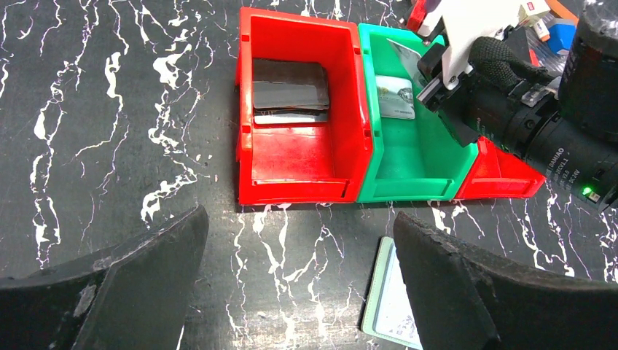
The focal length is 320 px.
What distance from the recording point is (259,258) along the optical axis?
0.318 m

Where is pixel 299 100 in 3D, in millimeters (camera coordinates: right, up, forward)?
(-4, 87, 354)

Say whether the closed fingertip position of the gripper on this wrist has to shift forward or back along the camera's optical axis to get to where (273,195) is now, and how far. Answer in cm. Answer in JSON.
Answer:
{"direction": "forward", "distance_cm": 15.2}

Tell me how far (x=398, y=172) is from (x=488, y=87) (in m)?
0.177

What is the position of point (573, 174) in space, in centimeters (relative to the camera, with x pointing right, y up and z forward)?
(15.5, 0.2, 17.8)

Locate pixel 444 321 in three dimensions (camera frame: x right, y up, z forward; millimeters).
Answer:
(43, -44, 96)

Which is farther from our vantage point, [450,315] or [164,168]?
[164,168]

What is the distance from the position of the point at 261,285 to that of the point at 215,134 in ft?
0.537

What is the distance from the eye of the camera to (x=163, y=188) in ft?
1.018

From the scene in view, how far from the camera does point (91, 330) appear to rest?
0.069m

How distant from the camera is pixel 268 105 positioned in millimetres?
344

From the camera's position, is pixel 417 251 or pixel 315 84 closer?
pixel 417 251

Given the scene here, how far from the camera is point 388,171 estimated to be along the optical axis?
1.246 feet

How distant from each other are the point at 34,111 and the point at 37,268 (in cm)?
14.7

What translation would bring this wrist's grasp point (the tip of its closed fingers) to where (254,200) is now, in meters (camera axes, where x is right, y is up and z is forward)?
(-0.044, -0.003, 0.151)

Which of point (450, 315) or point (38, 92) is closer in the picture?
point (450, 315)

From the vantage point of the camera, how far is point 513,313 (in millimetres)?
64

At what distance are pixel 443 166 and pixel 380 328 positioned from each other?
19.1 centimetres

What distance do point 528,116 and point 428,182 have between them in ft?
0.496

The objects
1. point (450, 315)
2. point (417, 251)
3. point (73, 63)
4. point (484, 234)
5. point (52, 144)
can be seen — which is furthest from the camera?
point (484, 234)

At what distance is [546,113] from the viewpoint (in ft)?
0.619

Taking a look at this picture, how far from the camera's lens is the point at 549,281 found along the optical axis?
6.7 centimetres

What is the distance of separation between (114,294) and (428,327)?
3.85 inches

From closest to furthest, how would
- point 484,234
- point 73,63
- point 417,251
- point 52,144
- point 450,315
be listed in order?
point 450,315
point 417,251
point 52,144
point 73,63
point 484,234

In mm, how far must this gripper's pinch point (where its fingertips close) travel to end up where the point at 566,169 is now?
160

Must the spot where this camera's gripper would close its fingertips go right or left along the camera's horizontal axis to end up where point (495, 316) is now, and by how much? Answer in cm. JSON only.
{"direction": "right", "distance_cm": 4.6}

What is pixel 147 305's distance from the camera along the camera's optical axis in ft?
0.305
